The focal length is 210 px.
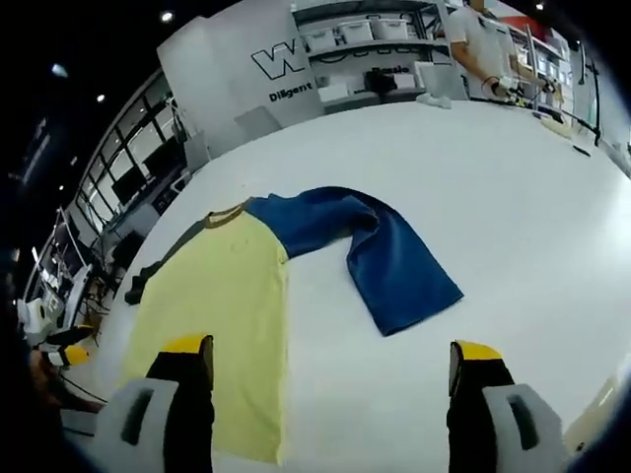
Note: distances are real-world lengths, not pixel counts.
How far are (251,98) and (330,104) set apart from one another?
43.05 inches

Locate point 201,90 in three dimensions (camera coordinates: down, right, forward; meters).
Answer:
(-1.865, -1.489, 1.587)

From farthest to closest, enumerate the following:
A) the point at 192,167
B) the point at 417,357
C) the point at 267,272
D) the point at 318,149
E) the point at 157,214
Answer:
the point at 192,167 > the point at 157,214 > the point at 318,149 > the point at 267,272 > the point at 417,357

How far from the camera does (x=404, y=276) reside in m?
0.203

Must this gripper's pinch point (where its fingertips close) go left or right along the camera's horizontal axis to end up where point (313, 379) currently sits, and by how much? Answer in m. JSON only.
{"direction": "left", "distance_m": 0.024}

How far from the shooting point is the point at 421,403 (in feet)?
0.388

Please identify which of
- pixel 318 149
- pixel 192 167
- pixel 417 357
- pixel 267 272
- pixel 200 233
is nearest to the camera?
pixel 417 357

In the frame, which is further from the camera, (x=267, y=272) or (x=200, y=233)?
(x=200, y=233)

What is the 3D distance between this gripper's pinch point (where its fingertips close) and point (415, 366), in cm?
7.8

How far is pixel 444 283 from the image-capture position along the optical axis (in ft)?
0.600

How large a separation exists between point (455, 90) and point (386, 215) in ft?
6.811

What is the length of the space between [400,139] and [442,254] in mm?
374

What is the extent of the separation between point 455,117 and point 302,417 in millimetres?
855

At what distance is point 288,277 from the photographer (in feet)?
0.818

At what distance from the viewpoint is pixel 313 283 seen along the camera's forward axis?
233 mm

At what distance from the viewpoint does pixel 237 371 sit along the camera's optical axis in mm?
176

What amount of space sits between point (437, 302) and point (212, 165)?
1123mm

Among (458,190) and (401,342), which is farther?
(458,190)

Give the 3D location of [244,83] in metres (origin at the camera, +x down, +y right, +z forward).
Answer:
(-1.963, -0.995, 1.759)

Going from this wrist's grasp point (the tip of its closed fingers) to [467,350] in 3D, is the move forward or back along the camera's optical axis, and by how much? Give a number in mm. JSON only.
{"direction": "back", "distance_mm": 52}

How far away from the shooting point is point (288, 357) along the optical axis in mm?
179

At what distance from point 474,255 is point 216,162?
1.133m

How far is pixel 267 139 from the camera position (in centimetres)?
85.0

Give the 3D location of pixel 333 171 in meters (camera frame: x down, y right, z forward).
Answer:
(-0.154, 0.013, 0.407)

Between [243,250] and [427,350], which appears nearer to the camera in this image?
[427,350]

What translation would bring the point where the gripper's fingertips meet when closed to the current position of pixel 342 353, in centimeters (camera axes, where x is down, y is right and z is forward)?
(4.0, 0.3, 4.2)

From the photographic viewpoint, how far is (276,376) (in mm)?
164
